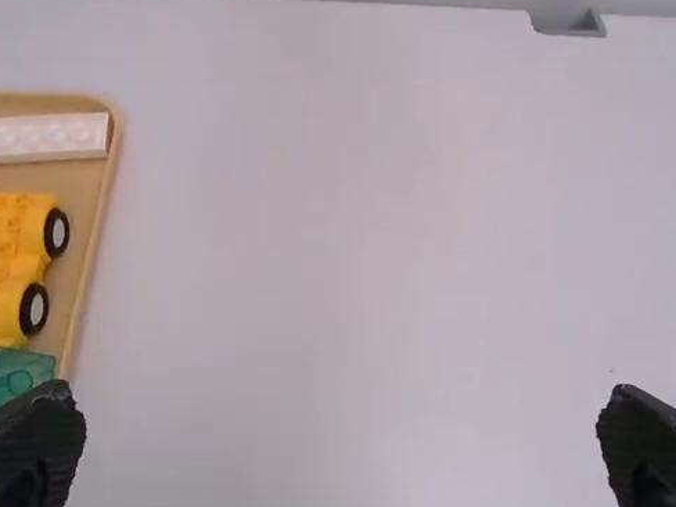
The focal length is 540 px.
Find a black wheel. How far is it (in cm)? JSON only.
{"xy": [36, 301], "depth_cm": 29.5}
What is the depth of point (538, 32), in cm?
46.9
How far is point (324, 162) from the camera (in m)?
0.379
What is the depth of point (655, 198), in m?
0.385
